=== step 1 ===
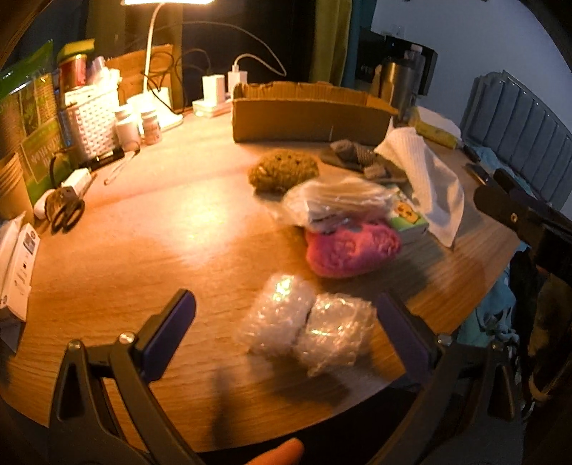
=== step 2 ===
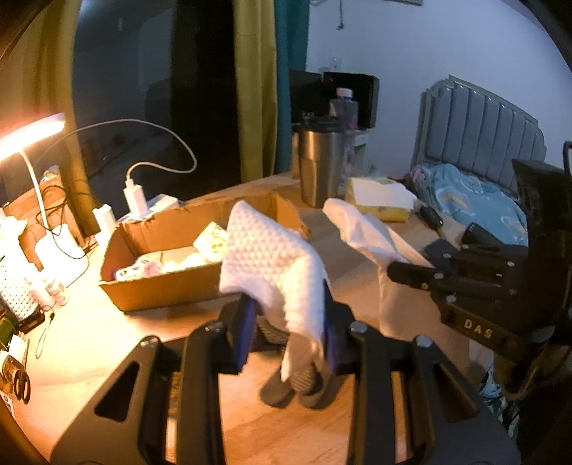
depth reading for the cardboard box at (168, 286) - 21.0cm.
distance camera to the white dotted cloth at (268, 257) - 9.8cm.
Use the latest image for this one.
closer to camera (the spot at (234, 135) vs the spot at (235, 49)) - The spot at (235, 49).
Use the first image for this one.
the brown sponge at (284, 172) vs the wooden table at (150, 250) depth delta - 4.4cm.
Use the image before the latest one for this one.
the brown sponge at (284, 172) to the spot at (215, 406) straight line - 20.1cm.
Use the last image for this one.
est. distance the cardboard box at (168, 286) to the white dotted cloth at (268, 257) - 17.1cm.
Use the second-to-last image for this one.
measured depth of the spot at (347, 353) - 9.2cm.
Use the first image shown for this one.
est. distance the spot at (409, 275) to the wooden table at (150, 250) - 22.6cm.
